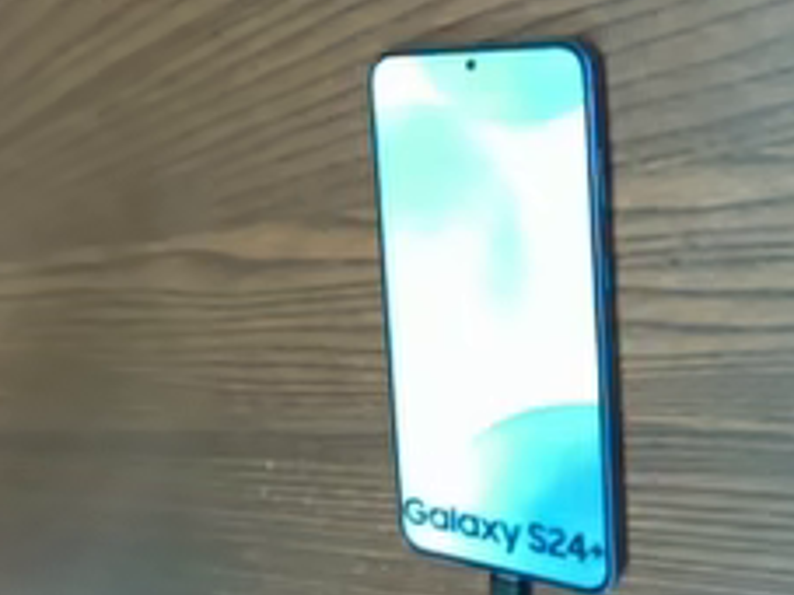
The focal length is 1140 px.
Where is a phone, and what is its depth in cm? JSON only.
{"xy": [487, 113], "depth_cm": 32.6}
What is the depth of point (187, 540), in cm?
43.6
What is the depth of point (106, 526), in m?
0.461
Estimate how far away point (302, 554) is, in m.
0.402
